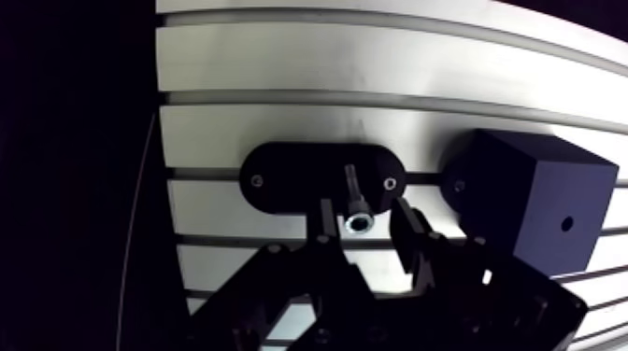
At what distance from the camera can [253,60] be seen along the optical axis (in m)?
0.203

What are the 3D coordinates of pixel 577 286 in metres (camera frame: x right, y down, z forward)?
(0.278, 0.108, 0.269)

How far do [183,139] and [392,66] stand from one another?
0.450 feet

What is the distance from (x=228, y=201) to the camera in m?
0.235

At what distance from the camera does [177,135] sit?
8.62 inches

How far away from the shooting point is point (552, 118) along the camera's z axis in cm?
21.8

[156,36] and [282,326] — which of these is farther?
[282,326]

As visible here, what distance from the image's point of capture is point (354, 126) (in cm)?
21.8

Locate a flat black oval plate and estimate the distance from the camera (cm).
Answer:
[290,179], 21.6 cm

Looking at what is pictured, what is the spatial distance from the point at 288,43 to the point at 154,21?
0.086m

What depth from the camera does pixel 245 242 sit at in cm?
25.0

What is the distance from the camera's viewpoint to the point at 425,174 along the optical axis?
23.4cm

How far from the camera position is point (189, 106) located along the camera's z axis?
0.213m

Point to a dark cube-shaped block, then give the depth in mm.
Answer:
[528, 210], 161 mm

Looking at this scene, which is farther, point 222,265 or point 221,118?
point 222,265

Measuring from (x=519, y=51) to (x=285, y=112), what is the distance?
16.4cm

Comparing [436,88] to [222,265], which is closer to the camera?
[436,88]

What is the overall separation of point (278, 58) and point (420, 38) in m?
0.087

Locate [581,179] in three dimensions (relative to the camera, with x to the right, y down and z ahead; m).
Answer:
(0.158, 0.000, 0.155)

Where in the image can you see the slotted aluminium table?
(328, 66)
